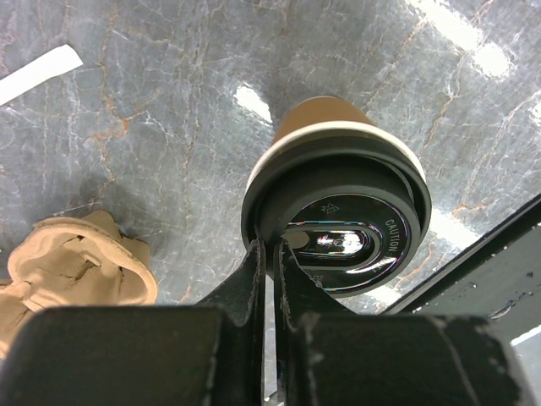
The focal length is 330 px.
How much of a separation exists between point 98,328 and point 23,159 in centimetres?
29.9

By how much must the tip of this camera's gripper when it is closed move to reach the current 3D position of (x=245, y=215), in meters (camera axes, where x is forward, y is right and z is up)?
(0.001, -0.012, 0.014)

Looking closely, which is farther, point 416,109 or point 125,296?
point 125,296

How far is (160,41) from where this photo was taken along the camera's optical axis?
0.694 ft

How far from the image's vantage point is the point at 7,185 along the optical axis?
0.910ft

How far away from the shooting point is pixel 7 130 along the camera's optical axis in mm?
250

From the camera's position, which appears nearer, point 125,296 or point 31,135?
point 31,135

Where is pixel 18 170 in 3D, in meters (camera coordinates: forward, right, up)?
(0.268, -0.211, 0.028)

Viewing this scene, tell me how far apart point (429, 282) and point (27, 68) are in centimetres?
37.3

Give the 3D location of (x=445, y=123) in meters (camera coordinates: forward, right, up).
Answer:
(0.233, 0.120, 0.057)

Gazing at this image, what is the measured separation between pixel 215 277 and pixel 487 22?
0.953ft

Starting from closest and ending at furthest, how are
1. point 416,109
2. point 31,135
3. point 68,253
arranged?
point 416,109
point 31,135
point 68,253

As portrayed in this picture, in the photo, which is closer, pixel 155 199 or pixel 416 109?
pixel 416 109

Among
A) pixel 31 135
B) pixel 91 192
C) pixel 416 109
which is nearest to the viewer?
pixel 416 109

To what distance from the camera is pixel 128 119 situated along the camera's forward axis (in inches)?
9.49

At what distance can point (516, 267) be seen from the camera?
30.3 centimetres

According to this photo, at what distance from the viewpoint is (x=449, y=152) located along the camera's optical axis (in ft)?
0.803

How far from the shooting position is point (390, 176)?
13.6 cm

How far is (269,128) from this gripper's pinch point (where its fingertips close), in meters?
0.117

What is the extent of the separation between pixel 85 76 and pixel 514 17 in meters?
0.275

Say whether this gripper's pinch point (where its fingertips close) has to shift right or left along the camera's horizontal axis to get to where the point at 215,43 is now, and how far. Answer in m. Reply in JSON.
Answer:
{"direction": "left", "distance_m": 0.036}

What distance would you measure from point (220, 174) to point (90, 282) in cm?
16.6

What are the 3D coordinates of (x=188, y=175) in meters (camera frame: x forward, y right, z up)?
(0.265, -0.070, 0.023)

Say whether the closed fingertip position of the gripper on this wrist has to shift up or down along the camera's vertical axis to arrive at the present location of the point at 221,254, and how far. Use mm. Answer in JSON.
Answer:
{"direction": "down", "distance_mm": 28}

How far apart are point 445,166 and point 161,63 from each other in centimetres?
21.7

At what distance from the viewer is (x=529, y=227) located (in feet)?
0.921

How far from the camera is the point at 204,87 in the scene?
22.6cm
